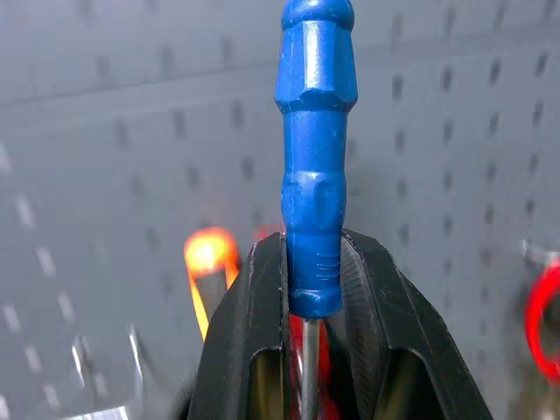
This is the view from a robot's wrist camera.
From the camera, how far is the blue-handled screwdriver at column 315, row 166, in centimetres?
about 8.9 cm

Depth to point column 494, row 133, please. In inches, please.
about 7.7 in

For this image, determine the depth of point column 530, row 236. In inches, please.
about 8.6 in

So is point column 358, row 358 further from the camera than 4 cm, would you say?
yes

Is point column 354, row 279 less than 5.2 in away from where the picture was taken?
yes

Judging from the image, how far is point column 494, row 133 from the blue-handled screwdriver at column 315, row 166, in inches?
about 6.3 in

